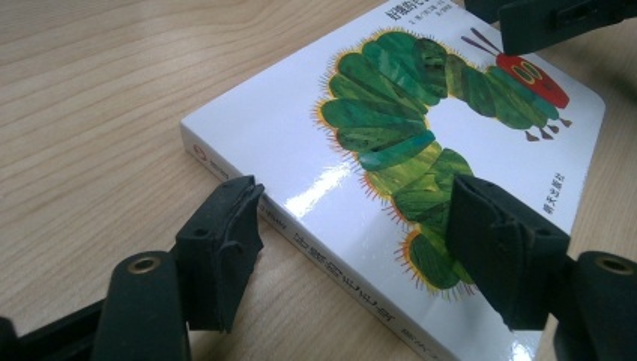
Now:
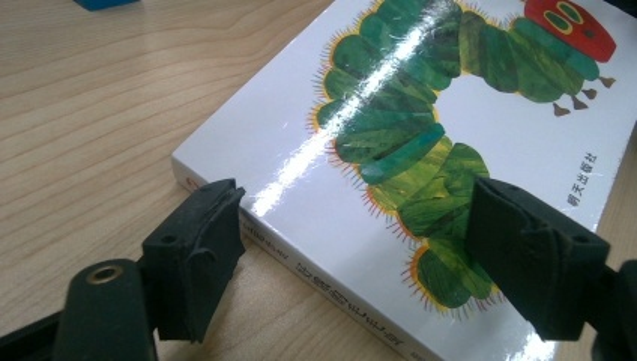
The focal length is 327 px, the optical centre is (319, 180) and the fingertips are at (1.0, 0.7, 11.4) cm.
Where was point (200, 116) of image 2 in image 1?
[195, 82]
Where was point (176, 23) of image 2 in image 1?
out of view
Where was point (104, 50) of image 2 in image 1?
[99, 18]
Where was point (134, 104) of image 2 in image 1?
[130, 70]
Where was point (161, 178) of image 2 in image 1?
[157, 140]
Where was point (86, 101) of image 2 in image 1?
[83, 68]
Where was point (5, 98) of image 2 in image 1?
[5, 65]
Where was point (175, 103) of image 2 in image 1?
[170, 69]
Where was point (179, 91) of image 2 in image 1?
[174, 57]
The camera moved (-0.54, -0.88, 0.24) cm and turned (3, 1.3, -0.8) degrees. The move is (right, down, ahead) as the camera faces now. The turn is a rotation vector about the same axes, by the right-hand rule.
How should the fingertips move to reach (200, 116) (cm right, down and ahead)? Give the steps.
Match in image 1: (195, 82)
Lens distortion: small
Without the rotation = (195, 82) rotated by (-3, -1.3, 0.8) degrees = (190, 98)
Shift in y = 98 − 116 = -18 px
Pixels from centre = 98 − 180 = -82 px
Depth = (focal length × move down − pixels from centre × move ahead) ÷ shift = (327 × (-0.88) − (-82) × 0.24) ÷ (-18) = (-287.76 − (-19.68)) ÷ (-18) = -268.08 ÷ (-18) = 14.9 cm
Right of the camera = (x − centre x) × depth ÷ focal length = (200 − 319) × 14.9 ÷ 327 = -5.4 cm
Down from the camera = (y − centre y) × depth ÷ focal length = (116 − 180) × 14.9 ÷ 327 = -2.9 cm
From the fingertips = (right, down, depth) − fingertips = (-5.4, -2.9, 14.9) − (1.0, 0.7, 11.4) = (-6.4, -3.6, 3.5) cm
Is that point where the fingertips would close? no
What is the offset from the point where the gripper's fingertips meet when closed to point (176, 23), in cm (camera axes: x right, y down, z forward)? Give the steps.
Match in image 1: out of view, so can't triangulate
Estimated depth ≈ 17.0 cm
Right of the camera = (x − centre x) × depth ÷ focal length = (176 − 319) × 17.0 ÷ 327 = -7.4 cm
Down from the camera = (y − centre y) × depth ÷ focal length = (23 − 180) × 17.0 ÷ 327 = -8.2 cm
From the fingertips = (right, down, depth) − fingertips = (-7.4, -8.2, 17.0) − (1.0, 0.7, 11.4) = (-8.4, -8.9, 5.6) cm
Is that point where the fingertips would close? no
